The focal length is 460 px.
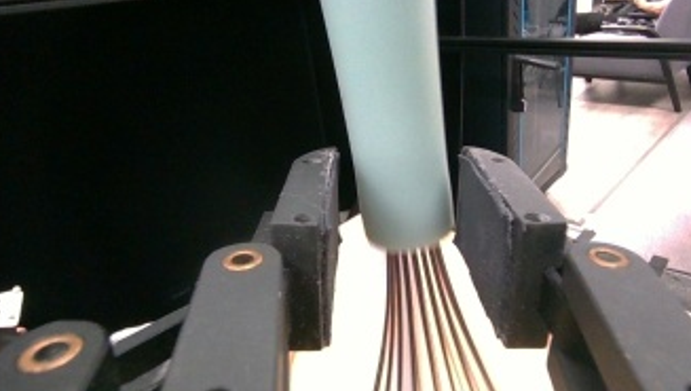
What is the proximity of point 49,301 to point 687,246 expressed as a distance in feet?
6.36

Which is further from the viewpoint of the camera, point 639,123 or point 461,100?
point 639,123

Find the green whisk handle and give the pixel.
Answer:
(381, 79)

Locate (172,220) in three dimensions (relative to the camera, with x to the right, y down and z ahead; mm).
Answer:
(-443, 64, 1213)

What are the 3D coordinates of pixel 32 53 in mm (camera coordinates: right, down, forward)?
(-612, -279, 920)

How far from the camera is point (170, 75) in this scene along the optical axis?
3.626 ft

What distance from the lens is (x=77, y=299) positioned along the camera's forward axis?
1114 mm

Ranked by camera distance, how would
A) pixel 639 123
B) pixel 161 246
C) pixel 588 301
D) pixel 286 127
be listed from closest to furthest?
pixel 588 301
pixel 161 246
pixel 286 127
pixel 639 123

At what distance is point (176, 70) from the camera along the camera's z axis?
1.11 meters

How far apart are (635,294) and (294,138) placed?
1366mm

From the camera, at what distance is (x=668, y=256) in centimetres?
152.7

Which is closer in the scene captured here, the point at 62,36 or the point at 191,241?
the point at 62,36

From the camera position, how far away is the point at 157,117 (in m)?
1.11

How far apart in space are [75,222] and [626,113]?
9.901 feet

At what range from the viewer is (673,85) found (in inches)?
100.63

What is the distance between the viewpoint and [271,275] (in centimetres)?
6.8

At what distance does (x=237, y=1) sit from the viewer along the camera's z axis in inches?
45.76

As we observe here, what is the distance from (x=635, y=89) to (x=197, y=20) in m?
3.26
